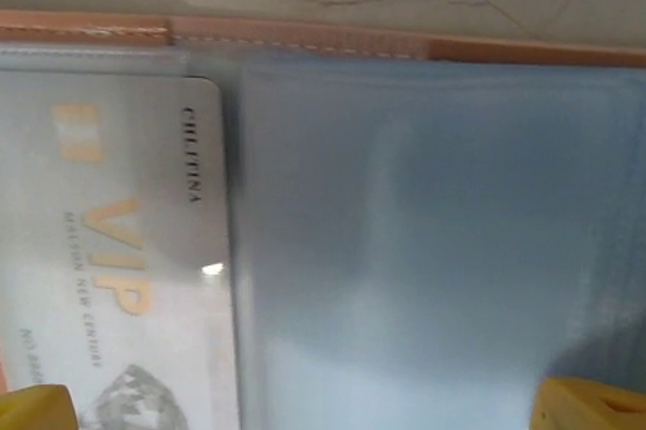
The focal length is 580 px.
lateral correction for the pale VIP card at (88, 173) - left: 4 centimeters
Up/down to aim the gripper at the pale VIP card (camera frame) - up
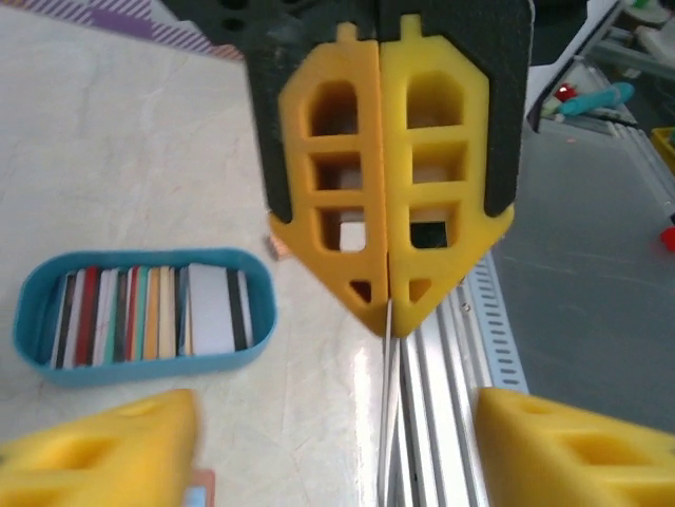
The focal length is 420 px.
lateral correction for the blue tray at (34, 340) - left: 22 centimeters
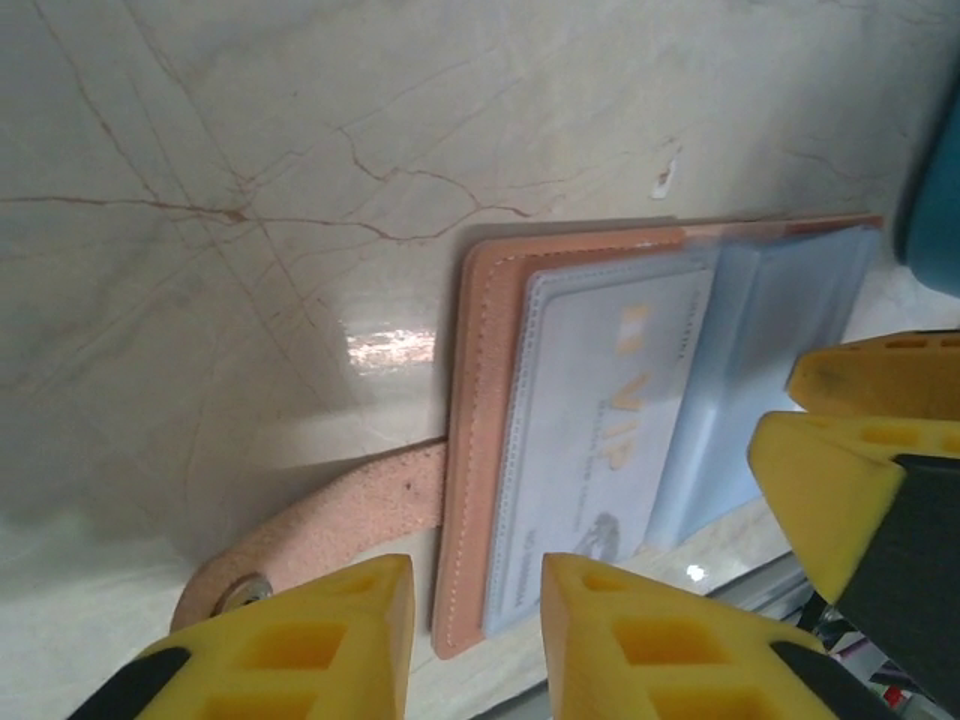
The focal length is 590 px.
lateral correction for the pale credit card - right: 3 centimeters
